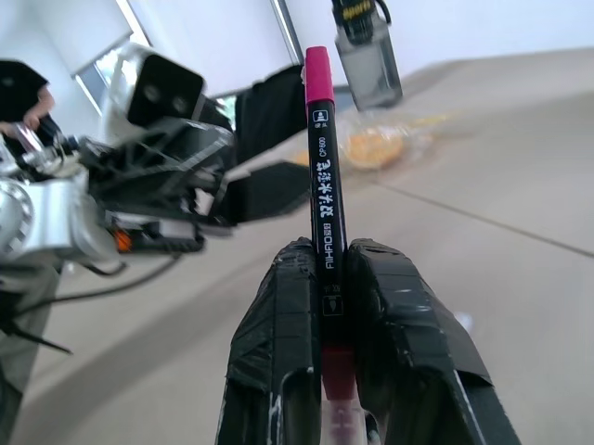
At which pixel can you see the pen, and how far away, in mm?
(321, 167), 94 mm

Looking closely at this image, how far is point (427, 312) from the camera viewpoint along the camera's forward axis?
0.203ft

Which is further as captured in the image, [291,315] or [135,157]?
[135,157]

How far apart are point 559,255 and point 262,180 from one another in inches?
7.40

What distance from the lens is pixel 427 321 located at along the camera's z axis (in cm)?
6.0

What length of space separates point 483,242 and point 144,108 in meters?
0.238

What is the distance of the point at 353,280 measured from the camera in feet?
0.269

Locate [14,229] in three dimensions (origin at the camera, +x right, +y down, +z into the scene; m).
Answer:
(-0.179, 0.005, 0.233)

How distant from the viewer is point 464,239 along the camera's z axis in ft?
0.884

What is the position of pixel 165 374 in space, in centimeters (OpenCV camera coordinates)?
(-9.7, 11.7, 27.9)

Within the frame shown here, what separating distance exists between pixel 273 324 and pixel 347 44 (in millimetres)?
607

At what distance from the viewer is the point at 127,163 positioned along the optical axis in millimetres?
184

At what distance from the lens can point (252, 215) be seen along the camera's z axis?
0.195 meters

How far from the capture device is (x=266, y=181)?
0.623ft

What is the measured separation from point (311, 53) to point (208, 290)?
276 mm

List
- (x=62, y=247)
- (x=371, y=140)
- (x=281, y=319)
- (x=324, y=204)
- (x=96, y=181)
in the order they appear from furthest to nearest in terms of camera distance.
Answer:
(x=371, y=140), (x=62, y=247), (x=96, y=181), (x=324, y=204), (x=281, y=319)

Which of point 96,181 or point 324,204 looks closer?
point 324,204

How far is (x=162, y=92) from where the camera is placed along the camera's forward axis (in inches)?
7.98
